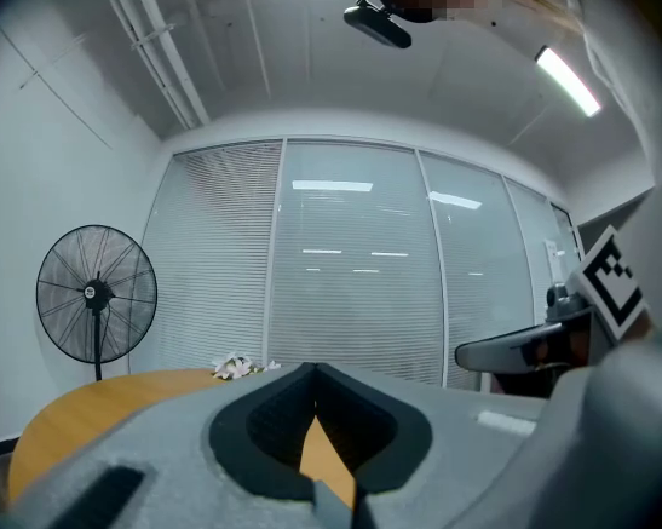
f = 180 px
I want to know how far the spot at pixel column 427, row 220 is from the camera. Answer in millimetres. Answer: about 1225 millimetres
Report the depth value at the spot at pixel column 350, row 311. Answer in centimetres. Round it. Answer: about 102 centimetres
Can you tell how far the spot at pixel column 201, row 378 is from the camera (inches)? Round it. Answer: about 22 inches
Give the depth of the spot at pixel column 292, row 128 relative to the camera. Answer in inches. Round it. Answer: about 53 inches
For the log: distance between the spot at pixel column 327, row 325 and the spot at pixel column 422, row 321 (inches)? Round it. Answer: about 23 inches
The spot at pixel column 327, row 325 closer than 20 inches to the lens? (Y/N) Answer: N
